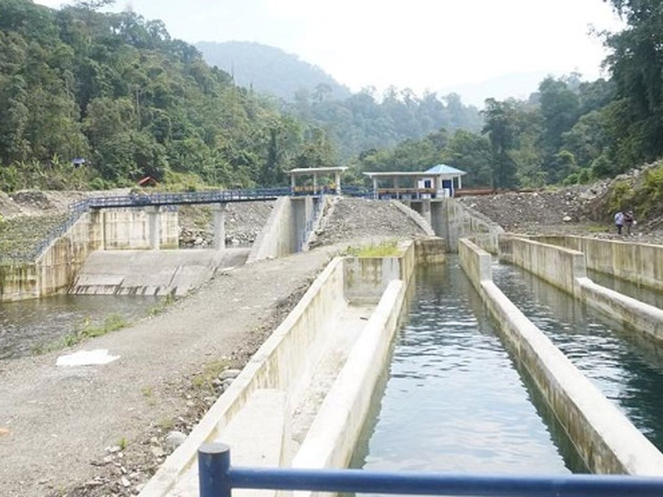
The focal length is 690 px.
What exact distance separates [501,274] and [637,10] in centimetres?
2509

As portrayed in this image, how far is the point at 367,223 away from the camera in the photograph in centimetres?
3850

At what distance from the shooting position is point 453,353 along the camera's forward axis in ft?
52.1

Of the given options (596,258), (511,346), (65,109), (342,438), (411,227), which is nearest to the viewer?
(342,438)

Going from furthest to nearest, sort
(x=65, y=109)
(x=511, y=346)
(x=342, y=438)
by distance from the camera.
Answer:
(x=65, y=109) → (x=511, y=346) → (x=342, y=438)

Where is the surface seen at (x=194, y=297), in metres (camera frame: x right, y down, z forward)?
(-4.11, 1.46, 20.56)

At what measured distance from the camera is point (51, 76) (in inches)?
2560

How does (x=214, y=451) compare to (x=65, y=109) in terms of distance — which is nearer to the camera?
(x=214, y=451)

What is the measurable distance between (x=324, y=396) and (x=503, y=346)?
20.2 ft

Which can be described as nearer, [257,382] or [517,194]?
[257,382]

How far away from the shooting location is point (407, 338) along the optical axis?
59.4ft

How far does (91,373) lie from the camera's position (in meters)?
11.5

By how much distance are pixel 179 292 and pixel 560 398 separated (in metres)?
25.9

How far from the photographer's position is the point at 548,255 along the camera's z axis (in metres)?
27.0

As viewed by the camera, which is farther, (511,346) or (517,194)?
(517,194)

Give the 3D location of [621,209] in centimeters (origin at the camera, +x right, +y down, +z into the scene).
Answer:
(1549, -208, 3693)

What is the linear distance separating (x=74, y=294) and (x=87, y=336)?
20.6 metres

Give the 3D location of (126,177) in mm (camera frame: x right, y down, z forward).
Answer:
(-20598, -7147, 68673)

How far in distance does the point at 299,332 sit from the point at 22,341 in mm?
12332

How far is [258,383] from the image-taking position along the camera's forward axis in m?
9.24

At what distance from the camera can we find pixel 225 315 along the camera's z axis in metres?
17.0

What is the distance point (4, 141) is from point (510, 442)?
58582mm

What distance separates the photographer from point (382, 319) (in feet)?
52.0
